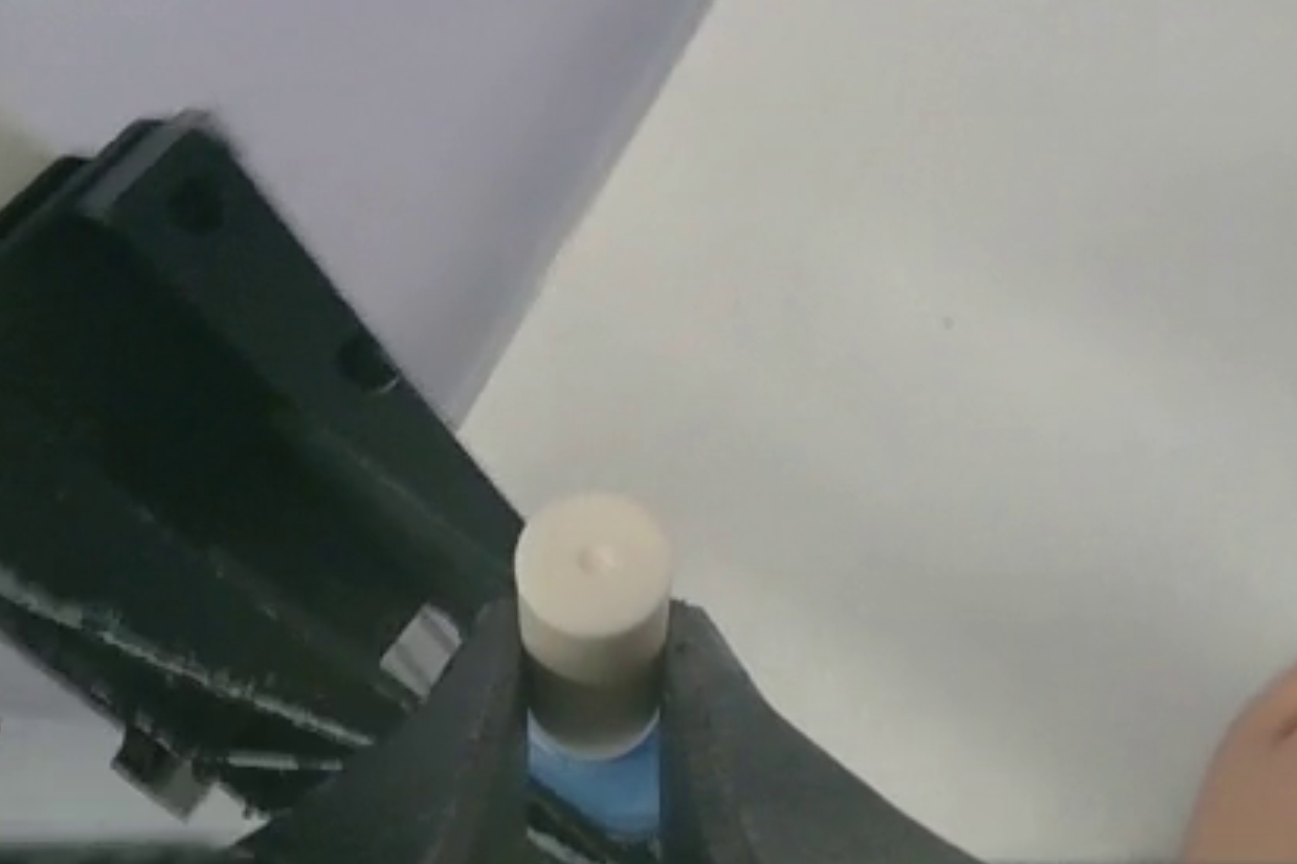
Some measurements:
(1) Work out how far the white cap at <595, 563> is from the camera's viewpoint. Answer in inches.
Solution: 4.6
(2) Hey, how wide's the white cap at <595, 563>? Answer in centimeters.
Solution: 1.4
